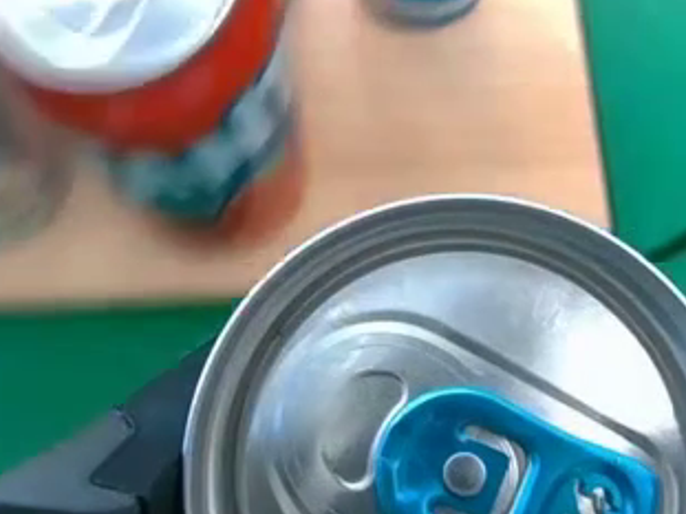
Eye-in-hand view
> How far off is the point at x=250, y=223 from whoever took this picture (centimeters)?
23.6 centimeters or so.
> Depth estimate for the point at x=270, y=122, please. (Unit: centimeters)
That's 18.8 centimeters.
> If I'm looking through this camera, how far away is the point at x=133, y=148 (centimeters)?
Somewhere near 16.7 centimeters.
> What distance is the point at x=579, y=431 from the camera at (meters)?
The depth is 0.069 meters.
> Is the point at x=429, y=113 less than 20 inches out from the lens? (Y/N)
Y.
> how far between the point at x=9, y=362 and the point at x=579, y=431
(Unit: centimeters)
Just about 28.1 centimeters.
